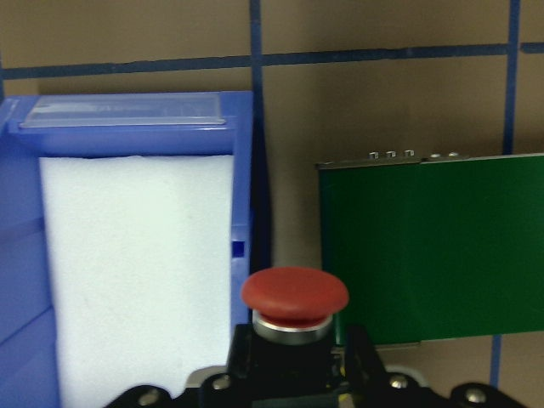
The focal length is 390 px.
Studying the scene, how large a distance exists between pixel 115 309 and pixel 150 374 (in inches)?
2.86

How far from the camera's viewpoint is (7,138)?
0.31 meters

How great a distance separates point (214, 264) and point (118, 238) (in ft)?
0.30

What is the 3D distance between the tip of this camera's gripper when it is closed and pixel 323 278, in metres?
0.03

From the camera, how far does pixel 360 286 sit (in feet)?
1.04

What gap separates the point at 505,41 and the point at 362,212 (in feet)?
0.70

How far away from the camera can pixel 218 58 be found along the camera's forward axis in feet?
1.14

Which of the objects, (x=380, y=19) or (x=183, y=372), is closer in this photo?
(x=380, y=19)

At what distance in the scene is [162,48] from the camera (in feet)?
1.14

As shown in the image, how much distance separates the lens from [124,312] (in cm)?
37.0

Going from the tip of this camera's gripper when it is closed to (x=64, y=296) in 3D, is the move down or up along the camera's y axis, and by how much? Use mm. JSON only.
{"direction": "down", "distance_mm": 29}

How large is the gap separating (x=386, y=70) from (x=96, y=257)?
315 mm

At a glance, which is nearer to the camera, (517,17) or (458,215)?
(458,215)

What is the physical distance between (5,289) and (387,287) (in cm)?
31.2

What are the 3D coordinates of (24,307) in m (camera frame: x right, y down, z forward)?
(-0.217, 0.090, 0.337)

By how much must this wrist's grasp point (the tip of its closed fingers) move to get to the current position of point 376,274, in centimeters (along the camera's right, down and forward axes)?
(6.9, -0.2, 15.5)

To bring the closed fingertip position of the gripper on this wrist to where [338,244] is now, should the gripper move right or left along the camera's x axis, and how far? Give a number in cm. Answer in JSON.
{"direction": "right", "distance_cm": 3.8}

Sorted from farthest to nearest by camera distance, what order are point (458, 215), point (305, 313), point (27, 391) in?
point (27, 391)
point (458, 215)
point (305, 313)

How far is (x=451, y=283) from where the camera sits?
0.32 m

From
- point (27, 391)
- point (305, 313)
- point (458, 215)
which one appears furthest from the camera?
point (27, 391)

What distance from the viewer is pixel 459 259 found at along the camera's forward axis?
0.32m

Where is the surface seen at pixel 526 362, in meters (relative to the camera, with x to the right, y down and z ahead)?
(0.261, 0.166, 0.406)

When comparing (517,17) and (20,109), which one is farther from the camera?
(517,17)

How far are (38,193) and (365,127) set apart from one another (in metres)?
0.30

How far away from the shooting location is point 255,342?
146 millimetres

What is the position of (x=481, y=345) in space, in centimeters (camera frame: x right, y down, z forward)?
(21.1, 14.6, 40.1)

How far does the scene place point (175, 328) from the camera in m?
0.38
